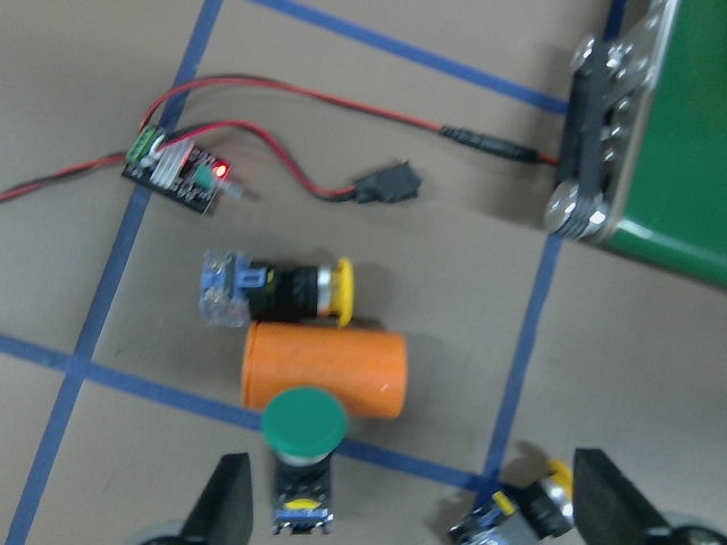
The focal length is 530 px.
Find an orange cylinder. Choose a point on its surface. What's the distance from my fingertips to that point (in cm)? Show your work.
Where the fingertips would meet: pixel (407, 462), depth ≈ 16.0 cm
Orange cylinder: pixel (357, 363), depth ≈ 24.7 cm
Forward = object depth - fingertip depth = 24.7 - 16.0 = 8.7 cm
Right of the fingertips ≈ -1.7 cm
Down from the fingertips ≈ -1.5 cm
Total distance = √(forward² + right² + down²) = √(8.7² + (-1.7)² + (-1.5)²) = 9.0 cm
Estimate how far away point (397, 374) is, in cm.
25.0
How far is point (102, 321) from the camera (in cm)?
27.5
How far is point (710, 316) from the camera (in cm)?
31.6
